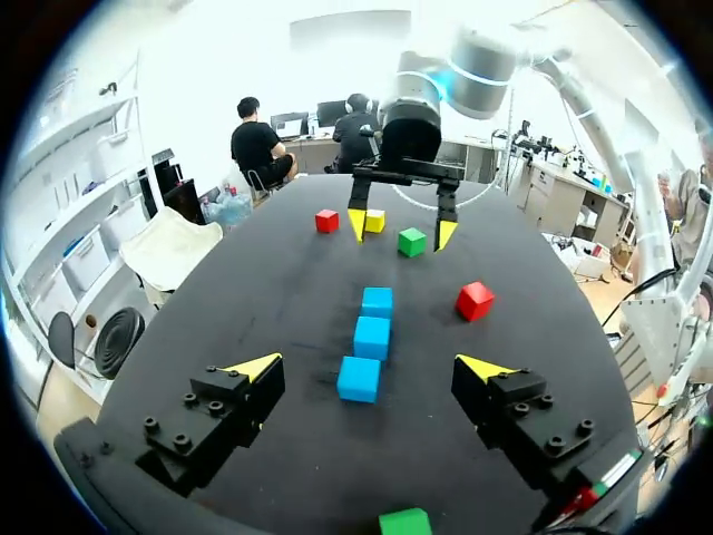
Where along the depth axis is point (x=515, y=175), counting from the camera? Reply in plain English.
1878 millimetres.

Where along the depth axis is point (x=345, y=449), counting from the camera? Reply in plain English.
149 millimetres.

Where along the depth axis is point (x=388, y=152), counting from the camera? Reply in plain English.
258 millimetres.

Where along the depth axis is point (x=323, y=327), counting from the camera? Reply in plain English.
252 millimetres.

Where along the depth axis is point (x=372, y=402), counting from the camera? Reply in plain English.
183 millimetres.

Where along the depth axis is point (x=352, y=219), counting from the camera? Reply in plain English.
262 millimetres.

